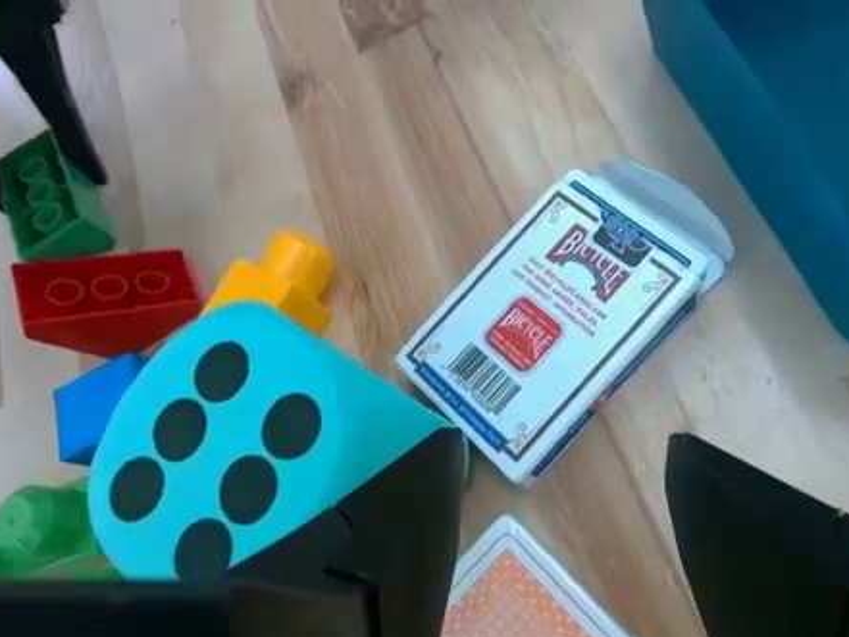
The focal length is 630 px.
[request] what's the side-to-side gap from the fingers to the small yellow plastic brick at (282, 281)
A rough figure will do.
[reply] Roughly 10 centimetres to the left.
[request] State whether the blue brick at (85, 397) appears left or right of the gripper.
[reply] I'm going with left.
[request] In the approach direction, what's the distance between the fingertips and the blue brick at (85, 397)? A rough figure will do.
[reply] 12 centimetres more.
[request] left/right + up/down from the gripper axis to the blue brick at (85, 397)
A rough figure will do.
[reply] It's 17 centimetres to the left and 5 centimetres down in the gripper's frame.
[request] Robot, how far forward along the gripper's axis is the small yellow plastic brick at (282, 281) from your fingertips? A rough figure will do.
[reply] Around 13 centimetres forward.
